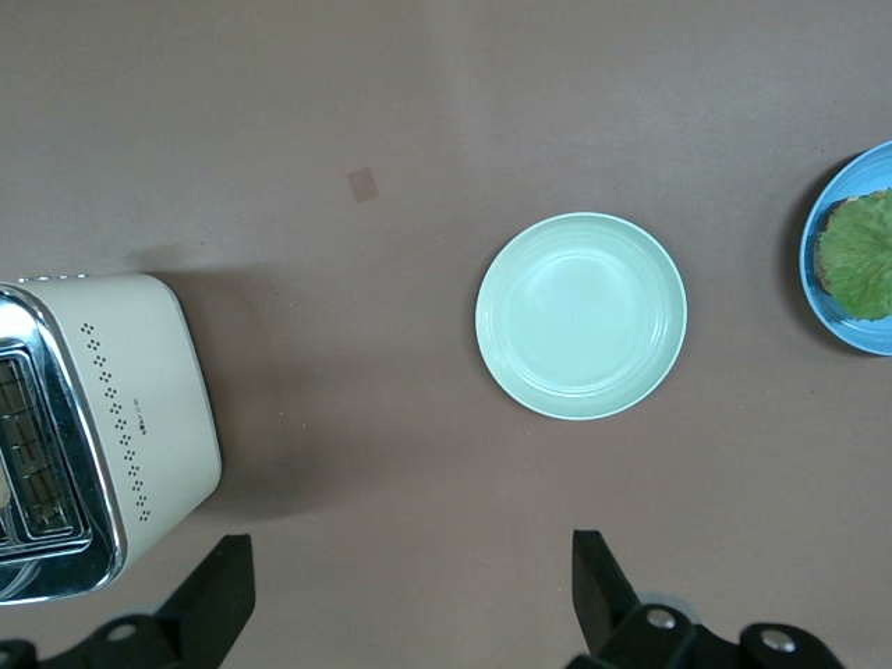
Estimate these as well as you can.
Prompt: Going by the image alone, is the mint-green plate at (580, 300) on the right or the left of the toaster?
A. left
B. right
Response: B

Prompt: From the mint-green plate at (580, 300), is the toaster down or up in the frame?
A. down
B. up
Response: A

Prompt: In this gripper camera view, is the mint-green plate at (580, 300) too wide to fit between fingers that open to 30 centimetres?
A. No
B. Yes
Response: A

